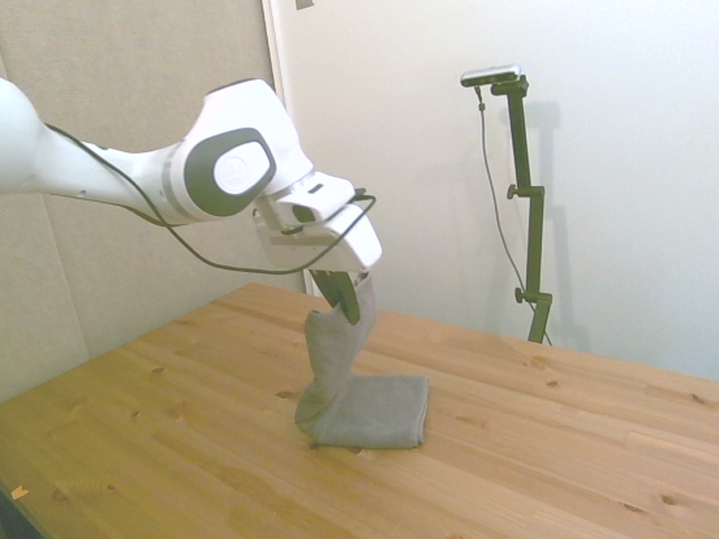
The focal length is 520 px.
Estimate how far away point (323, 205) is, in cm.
57.6
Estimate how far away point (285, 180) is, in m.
0.60
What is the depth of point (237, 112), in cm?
56.3
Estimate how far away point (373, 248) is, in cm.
60.2
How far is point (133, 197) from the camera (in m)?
0.59
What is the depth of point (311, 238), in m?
0.65
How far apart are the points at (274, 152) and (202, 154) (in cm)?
8.9
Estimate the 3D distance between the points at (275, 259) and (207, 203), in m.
0.22
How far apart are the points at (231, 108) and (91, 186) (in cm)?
17.1
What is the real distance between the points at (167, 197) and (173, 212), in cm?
2.4
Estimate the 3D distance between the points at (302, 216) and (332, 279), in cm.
11.8
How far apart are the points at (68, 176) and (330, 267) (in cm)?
31.8
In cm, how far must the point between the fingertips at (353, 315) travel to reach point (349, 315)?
1.7
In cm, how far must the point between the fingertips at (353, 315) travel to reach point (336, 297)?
4.2
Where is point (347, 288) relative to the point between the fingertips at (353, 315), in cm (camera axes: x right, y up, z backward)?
-1.0, 4.1, 2.9
